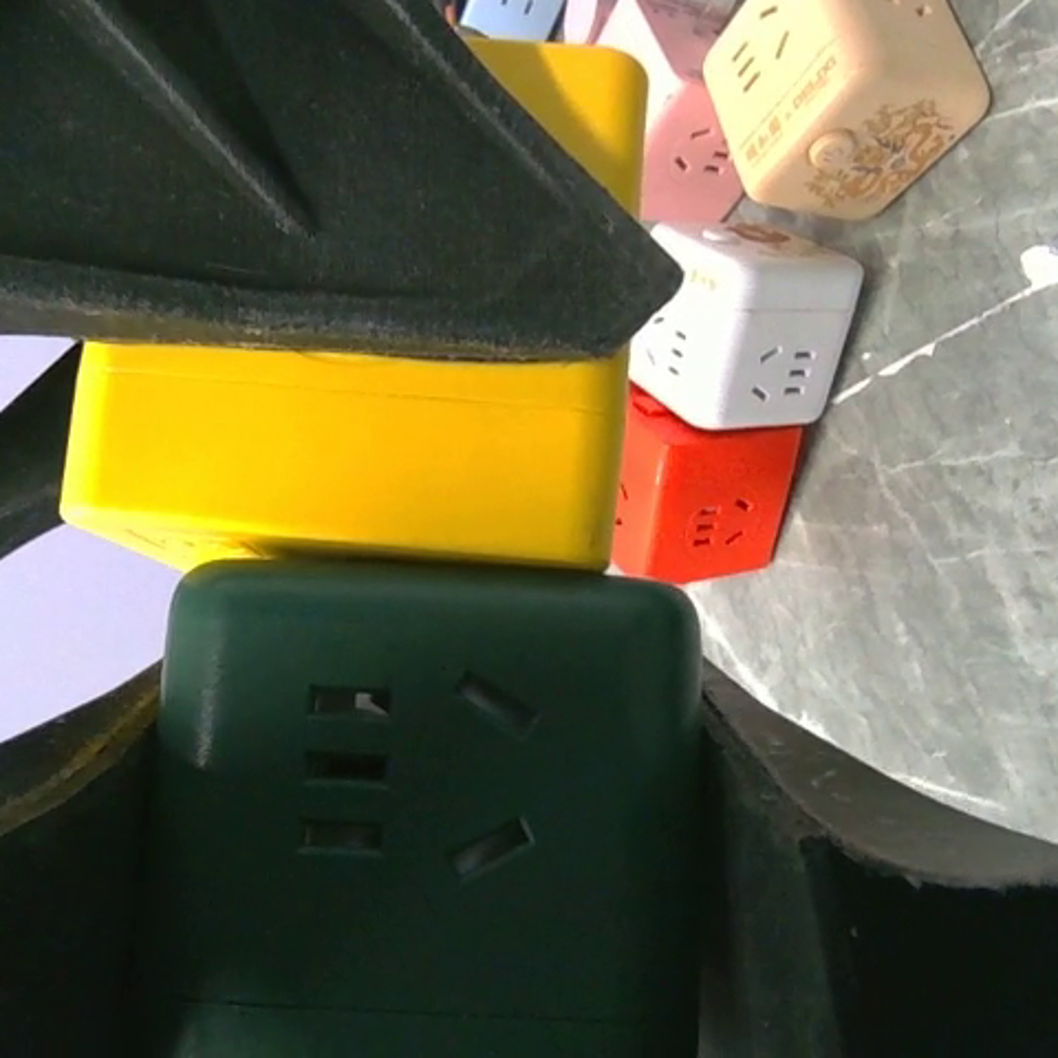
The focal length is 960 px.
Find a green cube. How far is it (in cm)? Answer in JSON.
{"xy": [428, 818], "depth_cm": 9.2}
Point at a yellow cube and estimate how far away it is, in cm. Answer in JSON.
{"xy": [340, 452], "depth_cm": 9.7}
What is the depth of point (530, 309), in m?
0.093
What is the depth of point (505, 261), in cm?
9.3
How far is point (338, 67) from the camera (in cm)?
9.4
